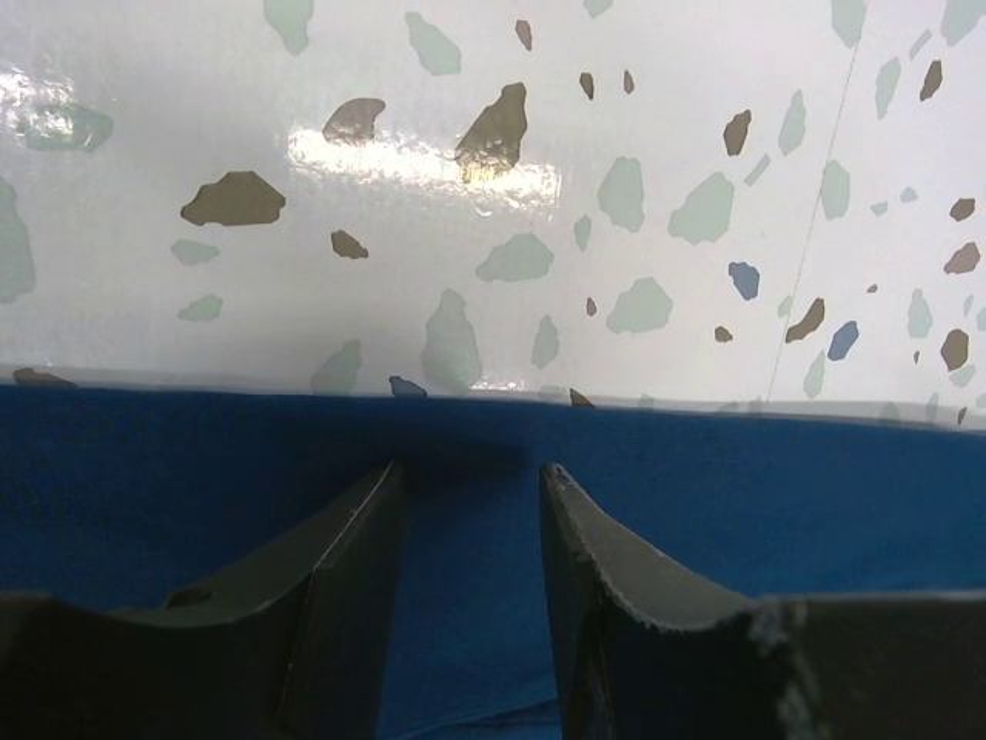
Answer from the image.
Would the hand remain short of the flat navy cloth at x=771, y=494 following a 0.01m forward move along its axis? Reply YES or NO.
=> YES
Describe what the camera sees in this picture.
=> A dark blue cloth covers the lower part of the view, with two dark gripper fingers reaching over it from the bottom corners. Above it is a shiny white surface with a terrazzo-like pattern of pale green, brown and a few blue flecks. Bright light reflects off the white surface near the top left.
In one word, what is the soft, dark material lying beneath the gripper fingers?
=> Cloth
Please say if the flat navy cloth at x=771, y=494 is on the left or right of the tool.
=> right
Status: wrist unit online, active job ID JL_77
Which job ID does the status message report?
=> The active job ID is JL_77.
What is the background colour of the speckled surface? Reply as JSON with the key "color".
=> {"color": "white"}
